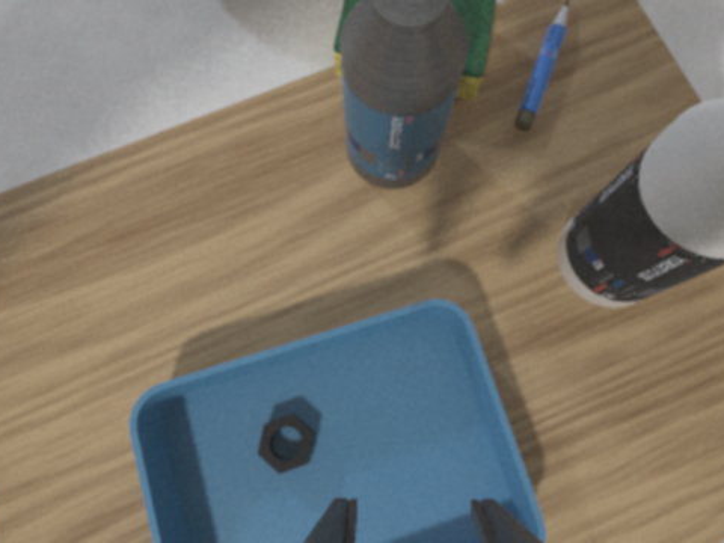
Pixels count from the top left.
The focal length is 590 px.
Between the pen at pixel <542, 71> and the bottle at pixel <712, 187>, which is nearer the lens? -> The bottle.
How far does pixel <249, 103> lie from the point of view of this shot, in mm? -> 359 mm.
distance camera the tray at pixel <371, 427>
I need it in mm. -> 309 mm.
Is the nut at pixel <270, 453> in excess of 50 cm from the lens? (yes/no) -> No.
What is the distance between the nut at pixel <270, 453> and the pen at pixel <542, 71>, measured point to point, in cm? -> 26.6 cm.
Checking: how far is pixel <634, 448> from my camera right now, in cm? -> 31.0 cm.
